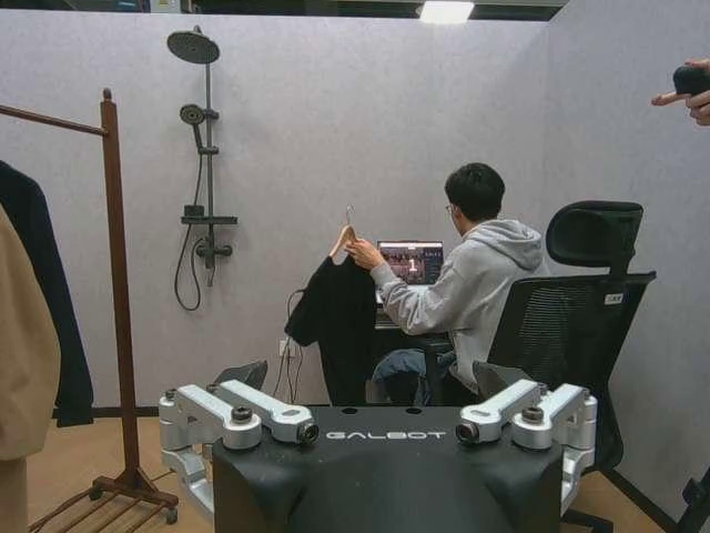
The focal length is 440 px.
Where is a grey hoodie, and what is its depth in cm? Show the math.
Location: (499, 254)
Opposite edges: (420, 333), (517, 221)
Size in pixels = sqrt((517 - 420)**2 + (333 - 221)**2) = 148 px
Physical size ~ 48.6 cm
Distance = focal length * physical size / size in pixels = 440 * 48.6 / 148 = 144.5 cm
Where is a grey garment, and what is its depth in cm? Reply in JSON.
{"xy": [407, 360], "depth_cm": 169.4}
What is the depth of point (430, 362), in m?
1.405
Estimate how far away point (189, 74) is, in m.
2.320
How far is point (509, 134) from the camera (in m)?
2.402
